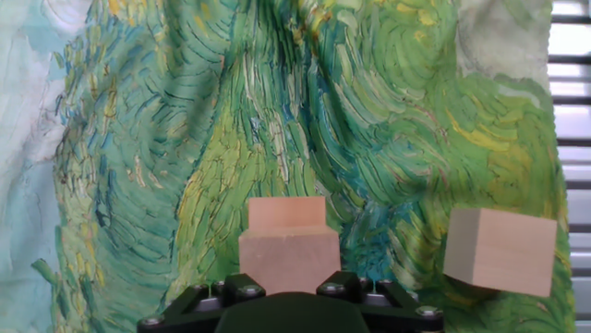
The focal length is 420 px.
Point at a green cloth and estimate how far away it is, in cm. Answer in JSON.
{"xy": [238, 100], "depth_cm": 37.6}
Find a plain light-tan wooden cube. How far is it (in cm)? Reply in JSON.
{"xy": [501, 241], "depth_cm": 31.7}
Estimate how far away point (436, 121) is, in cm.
38.2
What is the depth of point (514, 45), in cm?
39.0
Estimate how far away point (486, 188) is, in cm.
36.6
